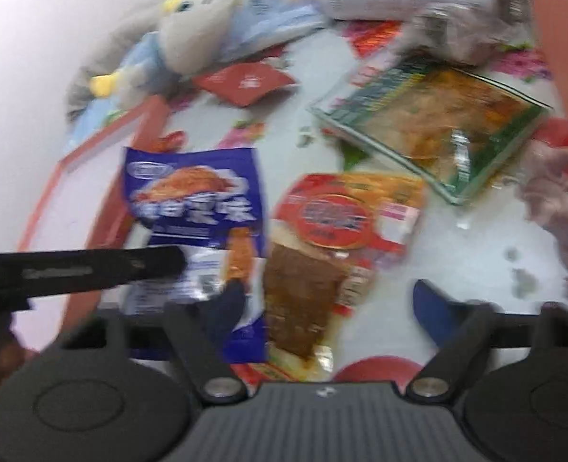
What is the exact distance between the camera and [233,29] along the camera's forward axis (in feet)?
1.25

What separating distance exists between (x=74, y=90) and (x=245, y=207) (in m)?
0.83

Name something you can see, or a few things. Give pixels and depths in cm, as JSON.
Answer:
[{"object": "blue snack bag", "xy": [194, 201], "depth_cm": 23.4}, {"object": "red snack pack", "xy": [341, 230], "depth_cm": 18.4}]

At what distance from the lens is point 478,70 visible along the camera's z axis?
0.687ft

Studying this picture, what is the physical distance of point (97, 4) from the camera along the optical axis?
1.22 m

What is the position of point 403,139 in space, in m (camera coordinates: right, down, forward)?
(0.071, -0.054, 0.198)

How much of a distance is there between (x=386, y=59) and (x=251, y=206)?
155mm

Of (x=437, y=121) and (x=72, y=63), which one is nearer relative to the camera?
(x=437, y=121)

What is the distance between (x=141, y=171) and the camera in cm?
25.4

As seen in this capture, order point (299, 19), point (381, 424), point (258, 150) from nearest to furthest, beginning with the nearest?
point (381, 424) < point (258, 150) < point (299, 19)

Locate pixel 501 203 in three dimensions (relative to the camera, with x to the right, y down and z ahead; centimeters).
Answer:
(11.1, -1.3, 15.7)

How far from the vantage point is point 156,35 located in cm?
40.6

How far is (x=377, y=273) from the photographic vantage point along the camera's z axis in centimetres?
18.0

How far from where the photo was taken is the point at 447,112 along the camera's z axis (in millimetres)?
189

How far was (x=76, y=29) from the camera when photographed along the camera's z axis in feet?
3.74

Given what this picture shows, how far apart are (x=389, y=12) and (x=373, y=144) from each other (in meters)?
0.17

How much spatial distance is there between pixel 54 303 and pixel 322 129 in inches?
14.86

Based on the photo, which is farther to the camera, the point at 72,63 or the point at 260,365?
the point at 72,63
